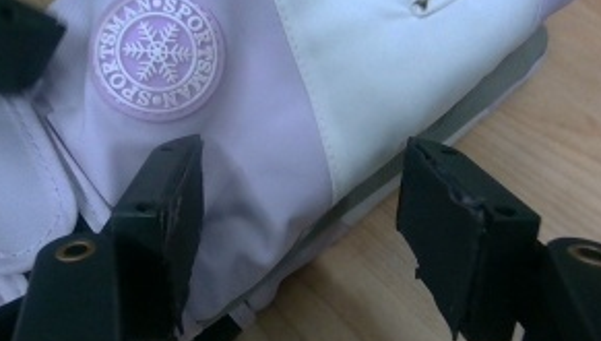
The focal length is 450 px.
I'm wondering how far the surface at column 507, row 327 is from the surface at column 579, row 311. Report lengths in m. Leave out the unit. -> 0.022
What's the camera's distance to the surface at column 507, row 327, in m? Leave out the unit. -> 0.079
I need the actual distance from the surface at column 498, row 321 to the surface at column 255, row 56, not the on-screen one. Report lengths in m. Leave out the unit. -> 0.064
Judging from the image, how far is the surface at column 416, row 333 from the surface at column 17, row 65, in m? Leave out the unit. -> 0.126
